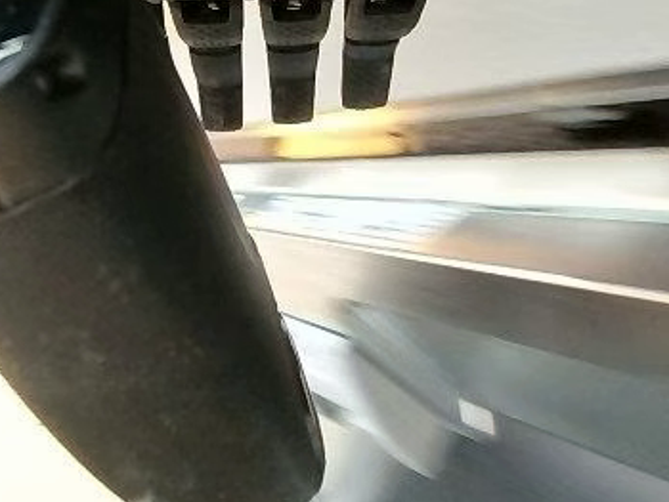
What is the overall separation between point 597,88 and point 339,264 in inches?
3.19

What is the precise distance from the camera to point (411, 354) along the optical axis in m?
0.20

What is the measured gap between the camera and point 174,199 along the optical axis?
67mm

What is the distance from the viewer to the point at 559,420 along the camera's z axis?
182mm

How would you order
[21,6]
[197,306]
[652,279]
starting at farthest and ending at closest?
[652,279]
[197,306]
[21,6]

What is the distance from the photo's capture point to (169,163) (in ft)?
0.21

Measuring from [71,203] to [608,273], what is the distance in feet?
0.35

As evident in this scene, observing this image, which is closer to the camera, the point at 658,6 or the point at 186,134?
the point at 186,134

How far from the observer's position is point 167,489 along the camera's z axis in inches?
3.44

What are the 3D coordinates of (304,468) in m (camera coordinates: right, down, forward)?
(-0.005, 0.037, 0.100)

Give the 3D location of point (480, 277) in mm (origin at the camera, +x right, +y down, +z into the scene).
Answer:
(34, 6, 146)

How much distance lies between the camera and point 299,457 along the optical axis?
0.10 meters

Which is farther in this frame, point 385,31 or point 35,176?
point 385,31

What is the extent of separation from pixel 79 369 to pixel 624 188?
0.11 metres

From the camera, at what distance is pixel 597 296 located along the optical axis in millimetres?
129

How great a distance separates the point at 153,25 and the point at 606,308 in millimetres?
106

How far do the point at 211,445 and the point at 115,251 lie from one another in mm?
36

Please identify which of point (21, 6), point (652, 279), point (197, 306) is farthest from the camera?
point (652, 279)

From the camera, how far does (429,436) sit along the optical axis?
24.8cm

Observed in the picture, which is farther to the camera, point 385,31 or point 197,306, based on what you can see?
point 385,31

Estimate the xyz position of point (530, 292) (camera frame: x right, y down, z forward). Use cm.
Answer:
(4.3, 0.9, 13.9)

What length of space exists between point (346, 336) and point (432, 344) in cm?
2.8

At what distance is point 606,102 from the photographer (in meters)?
0.14
